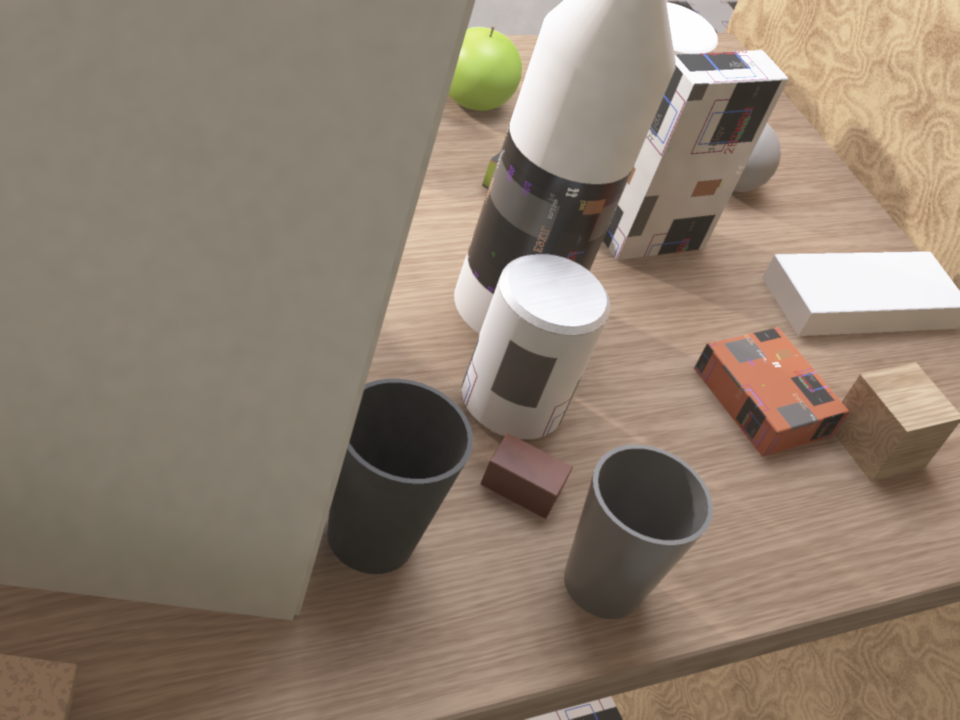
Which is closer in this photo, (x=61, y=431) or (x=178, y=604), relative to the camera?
(x=61, y=431)

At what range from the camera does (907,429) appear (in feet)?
3.04

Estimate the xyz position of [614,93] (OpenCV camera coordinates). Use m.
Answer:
(0.082, -0.163, 0.810)

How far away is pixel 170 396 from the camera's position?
2.044 feet

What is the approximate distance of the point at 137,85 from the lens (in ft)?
1.64

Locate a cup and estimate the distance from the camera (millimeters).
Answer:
(648,507), 818 millimeters

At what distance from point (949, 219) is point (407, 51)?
0.79 meters

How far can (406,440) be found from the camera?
793 mm

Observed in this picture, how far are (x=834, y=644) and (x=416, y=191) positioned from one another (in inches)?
38.08

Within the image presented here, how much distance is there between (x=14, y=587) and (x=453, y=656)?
248 mm

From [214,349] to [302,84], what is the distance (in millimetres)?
150

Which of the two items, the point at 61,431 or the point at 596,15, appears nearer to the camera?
the point at 61,431

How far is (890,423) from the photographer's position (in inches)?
36.85

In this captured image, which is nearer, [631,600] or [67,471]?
[67,471]

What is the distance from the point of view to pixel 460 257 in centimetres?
101.9

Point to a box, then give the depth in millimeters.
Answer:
[694,152], 1006 millimeters

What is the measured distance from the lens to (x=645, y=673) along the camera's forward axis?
2.641 feet

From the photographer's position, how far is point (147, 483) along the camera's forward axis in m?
0.67

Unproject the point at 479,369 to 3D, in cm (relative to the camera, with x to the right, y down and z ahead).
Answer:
(0.0, 0.6, 87.9)
